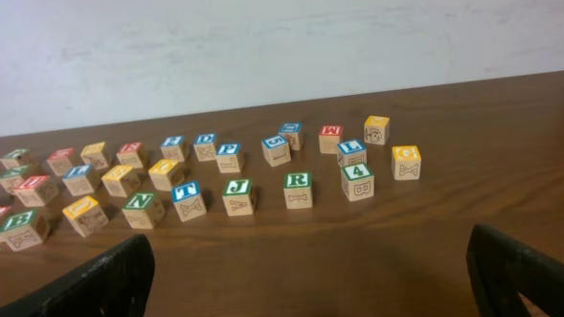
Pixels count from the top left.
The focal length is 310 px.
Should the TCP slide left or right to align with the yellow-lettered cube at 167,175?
left

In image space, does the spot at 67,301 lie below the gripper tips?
yes

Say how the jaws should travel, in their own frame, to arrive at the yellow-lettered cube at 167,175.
left: 0.176 m, then down: 0.128 m, then forward: 0.273 m

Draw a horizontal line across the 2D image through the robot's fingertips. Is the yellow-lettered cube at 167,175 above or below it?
above

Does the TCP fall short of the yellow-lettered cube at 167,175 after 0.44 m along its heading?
no

